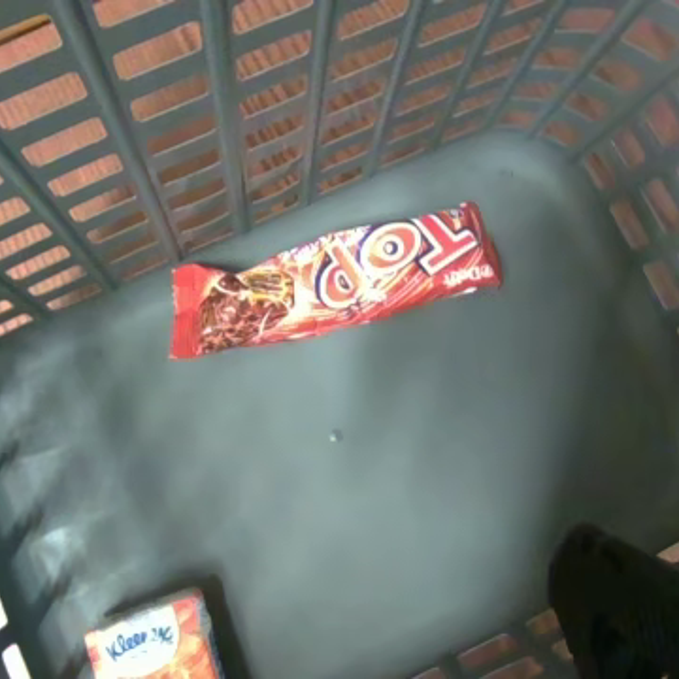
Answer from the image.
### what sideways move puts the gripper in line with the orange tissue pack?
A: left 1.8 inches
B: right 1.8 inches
A

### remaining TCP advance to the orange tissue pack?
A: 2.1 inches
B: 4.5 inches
B

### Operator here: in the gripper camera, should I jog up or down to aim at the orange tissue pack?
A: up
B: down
B

